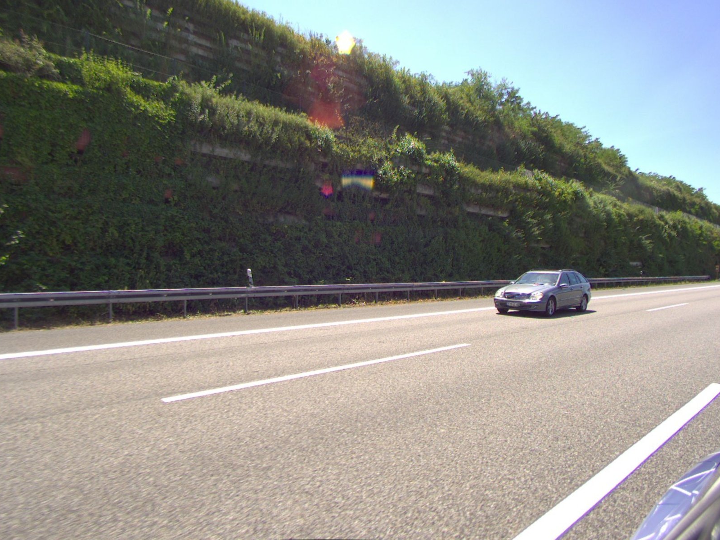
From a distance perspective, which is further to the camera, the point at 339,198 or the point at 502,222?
the point at 502,222

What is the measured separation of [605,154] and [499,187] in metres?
44.1

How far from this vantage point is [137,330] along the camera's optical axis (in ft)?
31.0

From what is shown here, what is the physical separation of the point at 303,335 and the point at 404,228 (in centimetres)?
1531

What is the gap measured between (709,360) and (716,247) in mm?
90975

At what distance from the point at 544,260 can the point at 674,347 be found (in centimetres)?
2659

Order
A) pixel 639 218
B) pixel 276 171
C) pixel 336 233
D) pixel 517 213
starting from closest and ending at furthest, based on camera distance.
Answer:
pixel 276 171, pixel 336 233, pixel 517 213, pixel 639 218

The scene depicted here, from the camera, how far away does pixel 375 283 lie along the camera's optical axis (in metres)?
17.4

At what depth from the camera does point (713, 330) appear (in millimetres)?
11377

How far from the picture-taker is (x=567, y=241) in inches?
1470

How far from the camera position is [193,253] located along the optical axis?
50.1 feet

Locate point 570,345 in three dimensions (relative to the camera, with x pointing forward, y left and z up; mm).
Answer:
(8688, -3919, -1367)

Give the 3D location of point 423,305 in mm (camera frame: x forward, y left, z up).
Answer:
(16805, -2340, -1256)

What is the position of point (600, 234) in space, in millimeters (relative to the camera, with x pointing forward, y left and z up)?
(42920, -22065, 3123)

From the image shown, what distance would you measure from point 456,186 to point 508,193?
249 inches

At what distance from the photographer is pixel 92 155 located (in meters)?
13.7

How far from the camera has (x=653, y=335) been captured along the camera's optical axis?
10.1 metres

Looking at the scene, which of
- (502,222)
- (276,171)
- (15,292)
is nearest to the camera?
(15,292)

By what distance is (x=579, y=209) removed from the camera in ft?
134

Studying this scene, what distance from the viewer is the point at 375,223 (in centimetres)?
2249

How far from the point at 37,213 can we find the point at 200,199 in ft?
17.0

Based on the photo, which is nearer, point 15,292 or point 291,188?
point 15,292

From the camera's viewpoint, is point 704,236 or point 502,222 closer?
point 502,222
